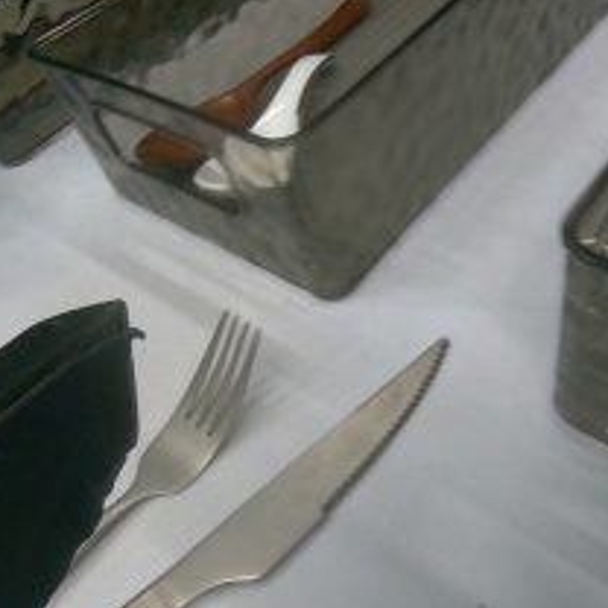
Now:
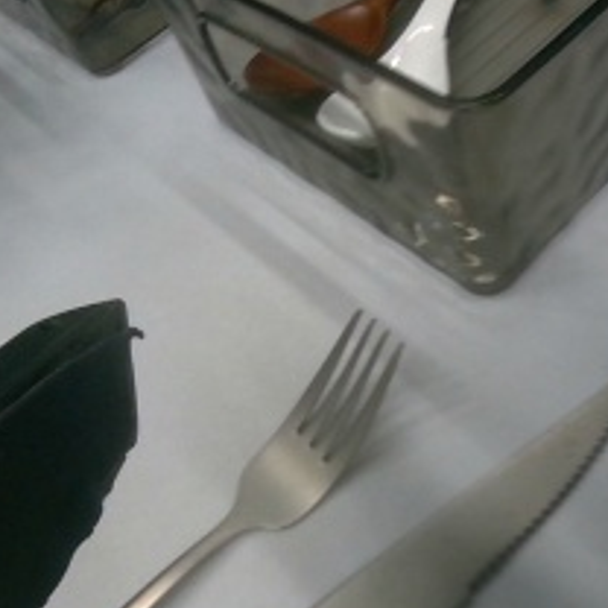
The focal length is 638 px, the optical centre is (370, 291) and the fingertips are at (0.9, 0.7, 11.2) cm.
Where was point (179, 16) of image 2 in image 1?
[77, 107]
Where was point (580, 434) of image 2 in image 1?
[404, 388]
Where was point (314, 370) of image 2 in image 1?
[195, 369]
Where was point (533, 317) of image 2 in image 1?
[369, 312]
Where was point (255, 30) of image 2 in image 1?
[140, 111]
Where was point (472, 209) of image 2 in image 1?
[304, 226]
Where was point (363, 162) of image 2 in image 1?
[229, 204]
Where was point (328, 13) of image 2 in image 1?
[206, 101]
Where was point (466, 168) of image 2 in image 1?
[293, 191]
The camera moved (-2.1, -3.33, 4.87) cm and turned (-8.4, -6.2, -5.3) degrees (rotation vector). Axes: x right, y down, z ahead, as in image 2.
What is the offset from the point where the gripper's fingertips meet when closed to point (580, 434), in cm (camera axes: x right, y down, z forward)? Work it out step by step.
In image 1: (404, 388)
Lens distortion: small
Corrected for the turn = (404, 388) rotated by (8.4, 6.2, 5.3) degrees = (468, 300)
Parallax in y = 300 - 434 = -134 px
Pixels from centre = 300 - 291 = 9 px
Depth = (focal length * move down - pixels from centre * move ahead) / parallax = (638 * (-3.33) - 9 * 4.87) / (-134) = (-2124.54 - 43.83) / (-134) = -2168.37 / (-134) = 16.2 cm
Right of the camera = (x - centre x) * depth / focal length = (580 - 370) * 16.2 / 638 = 5.3 cm
Down from the camera = (y - centre y) * depth / focal length = (434 - 291) * 16.2 / 638 = 3.6 cm
Offset = (right, down, depth) - fingertips = (5.3, 3.6, 16.2) - (0.9, 0.7, 11.2) = (4.4, 2.9, 5.0) cm
Between the fingers? no
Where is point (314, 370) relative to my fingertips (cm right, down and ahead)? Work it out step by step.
In image 1: (195, 369)
Lens distortion: small
Corrected for the turn = (195, 369) rotated by (8.4, 6.2, 5.3) degrees = (266, 262)
Parallax in y = 262 - 370 = -108 px
Pixels from centre = 262 - 291 = -29 px
Depth = (focal length * move down - pixels from centre * move ahead) / parallax = (638 * (-3.33) - (-29) * 4.87) / (-108) = (-2124.54 - (-141.23)) / (-108) = -1983.31 / (-108) = 18.4 cm
Right of the camera = (x - centre x) * depth / focal length = (314 - 370) * 18.4 / 638 = -1.6 cm
Down from the camera = (y - centre y) * depth / focal length = (370 - 291) * 18.4 / 638 = 2.3 cm
Offset = (right, down, depth) - fingertips = (-1.6, 2.3, 18.4) - (0.9, 0.7, 11.2) = (-2.5, 1.6, 7.2) cm
Between the fingers? no
